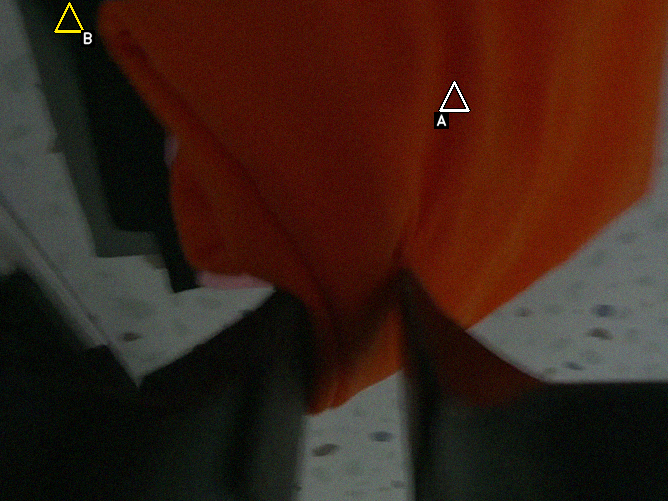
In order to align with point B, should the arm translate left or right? left
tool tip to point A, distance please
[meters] 0.064
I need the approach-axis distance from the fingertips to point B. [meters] 0.131
